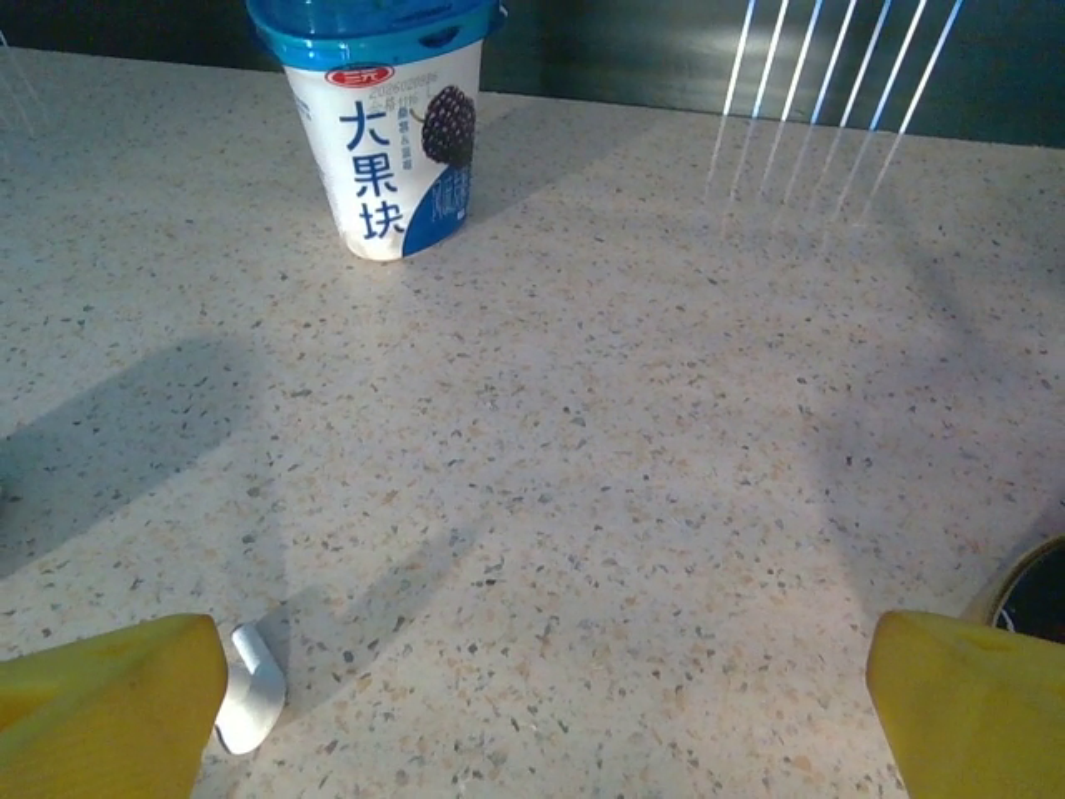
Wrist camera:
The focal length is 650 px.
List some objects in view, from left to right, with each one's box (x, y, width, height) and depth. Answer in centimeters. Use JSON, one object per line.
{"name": "white plastic hook", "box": [215, 624, 71, 130], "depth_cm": 15.4}
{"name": "blue white yogurt cup", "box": [248, 0, 258, 261], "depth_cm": 23.2}

